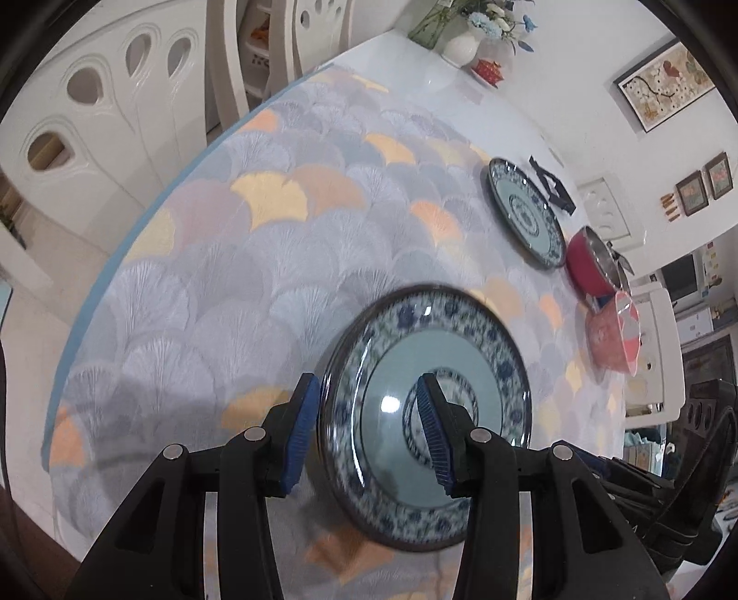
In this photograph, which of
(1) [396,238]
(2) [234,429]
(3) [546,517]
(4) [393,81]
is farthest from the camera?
(4) [393,81]

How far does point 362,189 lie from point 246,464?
0.206 meters

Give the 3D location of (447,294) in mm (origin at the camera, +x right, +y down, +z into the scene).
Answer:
(54, -9, 184)

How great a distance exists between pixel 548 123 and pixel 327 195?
1.116 metres

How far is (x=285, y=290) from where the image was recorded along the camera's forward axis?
0.528 feet

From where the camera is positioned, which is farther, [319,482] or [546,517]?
[319,482]

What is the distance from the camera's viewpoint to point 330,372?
0.138 metres

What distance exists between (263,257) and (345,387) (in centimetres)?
9.0

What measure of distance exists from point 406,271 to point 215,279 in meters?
0.132

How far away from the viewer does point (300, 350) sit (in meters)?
0.155

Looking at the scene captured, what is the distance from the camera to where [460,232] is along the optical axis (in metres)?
0.253

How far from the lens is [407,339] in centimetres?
16.9

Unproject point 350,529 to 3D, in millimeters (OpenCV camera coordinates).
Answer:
(-9, 133, 130)

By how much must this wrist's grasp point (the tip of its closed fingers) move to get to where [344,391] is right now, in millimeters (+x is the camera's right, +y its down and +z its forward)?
(-11, 8, 7)

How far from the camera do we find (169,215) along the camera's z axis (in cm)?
13.6

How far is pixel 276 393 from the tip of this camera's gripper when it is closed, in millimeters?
51

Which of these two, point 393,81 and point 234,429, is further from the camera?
point 393,81

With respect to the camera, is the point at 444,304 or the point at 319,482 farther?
the point at 444,304

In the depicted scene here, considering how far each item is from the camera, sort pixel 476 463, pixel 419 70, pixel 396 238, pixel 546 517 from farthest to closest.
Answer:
1. pixel 419 70
2. pixel 396 238
3. pixel 476 463
4. pixel 546 517

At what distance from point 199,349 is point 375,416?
102 millimetres

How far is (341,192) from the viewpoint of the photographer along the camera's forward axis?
7.97 inches

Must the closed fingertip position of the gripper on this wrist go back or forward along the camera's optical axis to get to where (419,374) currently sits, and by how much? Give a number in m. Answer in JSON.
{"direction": "forward", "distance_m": 0.038}

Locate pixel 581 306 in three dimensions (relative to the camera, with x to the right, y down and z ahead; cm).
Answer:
(34.7, -0.1, 35.7)

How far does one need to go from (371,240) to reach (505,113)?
0.780 m

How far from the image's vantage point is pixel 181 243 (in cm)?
13.6

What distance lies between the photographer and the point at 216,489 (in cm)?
6.5

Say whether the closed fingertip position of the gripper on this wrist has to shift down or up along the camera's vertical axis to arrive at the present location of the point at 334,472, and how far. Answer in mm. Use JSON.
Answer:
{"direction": "down", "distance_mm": 46}
